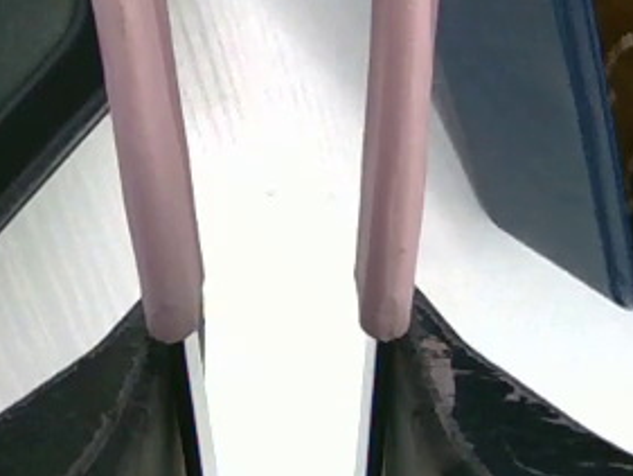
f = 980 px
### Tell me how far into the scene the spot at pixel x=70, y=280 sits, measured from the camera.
27.7 centimeters.

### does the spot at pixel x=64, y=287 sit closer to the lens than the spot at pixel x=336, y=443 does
Yes.

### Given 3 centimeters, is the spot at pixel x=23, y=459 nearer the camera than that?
No.

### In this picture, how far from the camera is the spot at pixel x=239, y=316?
30.1 centimeters.

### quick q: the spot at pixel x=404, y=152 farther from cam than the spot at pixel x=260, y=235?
No.

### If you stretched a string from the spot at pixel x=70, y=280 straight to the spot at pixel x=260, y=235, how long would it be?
5.8 centimeters.

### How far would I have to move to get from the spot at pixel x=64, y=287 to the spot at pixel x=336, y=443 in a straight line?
10.6 centimeters.

